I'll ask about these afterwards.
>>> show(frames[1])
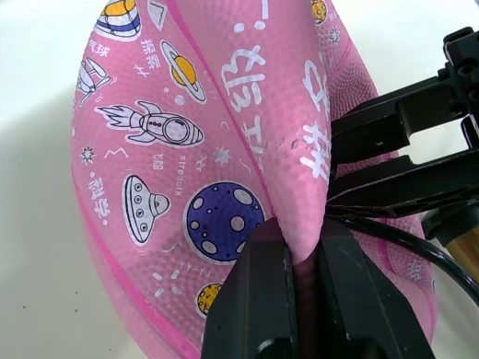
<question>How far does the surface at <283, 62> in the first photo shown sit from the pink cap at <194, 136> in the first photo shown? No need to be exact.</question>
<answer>0.06 metres.</answer>
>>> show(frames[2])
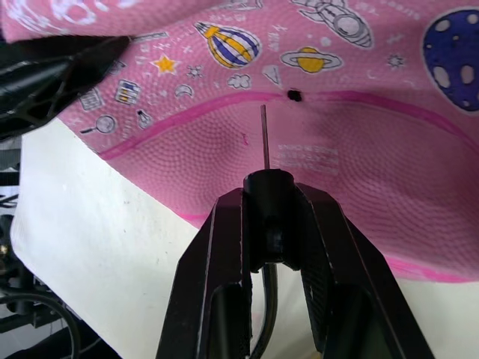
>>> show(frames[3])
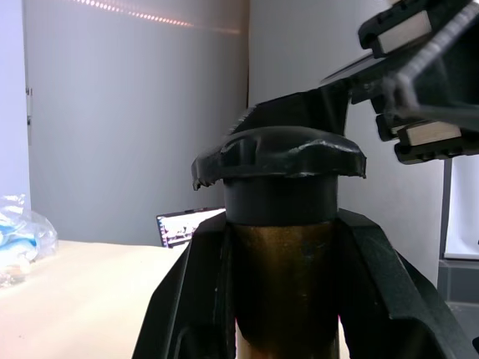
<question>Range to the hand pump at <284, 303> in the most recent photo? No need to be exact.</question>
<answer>0.08 metres.</answer>
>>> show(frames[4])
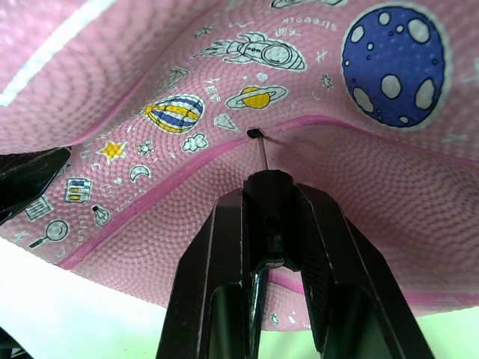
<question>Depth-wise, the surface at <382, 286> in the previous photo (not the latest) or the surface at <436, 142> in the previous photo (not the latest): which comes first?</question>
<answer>The surface at <382, 286> in the previous photo (not the latest).</answer>
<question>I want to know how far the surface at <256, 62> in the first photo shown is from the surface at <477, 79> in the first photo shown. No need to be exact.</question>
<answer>0.08 metres.</answer>
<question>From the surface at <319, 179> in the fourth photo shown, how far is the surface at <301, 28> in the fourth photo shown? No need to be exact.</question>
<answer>0.05 metres.</answer>
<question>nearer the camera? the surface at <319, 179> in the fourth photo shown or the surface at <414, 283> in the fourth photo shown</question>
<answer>The surface at <414, 283> in the fourth photo shown.</answer>
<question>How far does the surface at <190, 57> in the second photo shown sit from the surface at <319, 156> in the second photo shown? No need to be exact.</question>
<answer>0.07 metres.</answer>
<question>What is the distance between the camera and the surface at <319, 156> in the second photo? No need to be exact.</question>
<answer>0.13 metres.</answer>
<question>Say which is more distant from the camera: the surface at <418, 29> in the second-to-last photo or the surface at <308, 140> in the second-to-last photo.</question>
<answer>The surface at <418, 29> in the second-to-last photo.</answer>
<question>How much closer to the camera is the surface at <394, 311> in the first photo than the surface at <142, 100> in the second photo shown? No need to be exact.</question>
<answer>0.07 metres.</answer>
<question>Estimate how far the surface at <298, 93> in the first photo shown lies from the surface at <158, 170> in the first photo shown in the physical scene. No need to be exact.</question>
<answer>0.07 metres.</answer>
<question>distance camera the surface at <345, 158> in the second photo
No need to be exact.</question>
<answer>0.12 metres.</answer>
